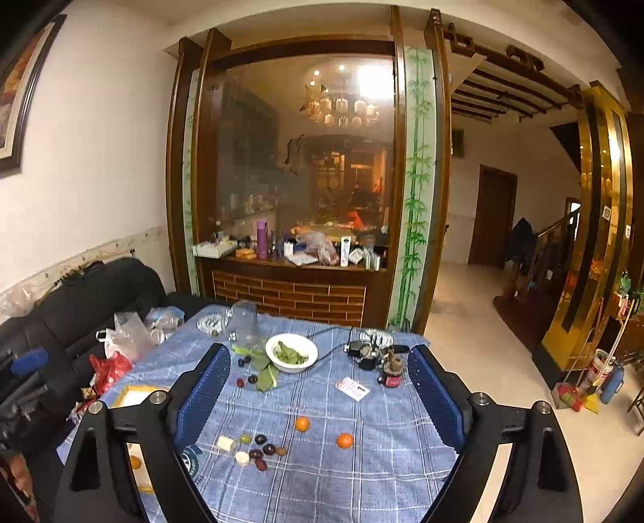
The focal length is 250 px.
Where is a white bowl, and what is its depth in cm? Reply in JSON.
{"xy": [300, 344], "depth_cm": 74.4}
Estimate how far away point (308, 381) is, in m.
0.650
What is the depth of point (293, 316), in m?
1.460
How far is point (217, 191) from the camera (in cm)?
153.4
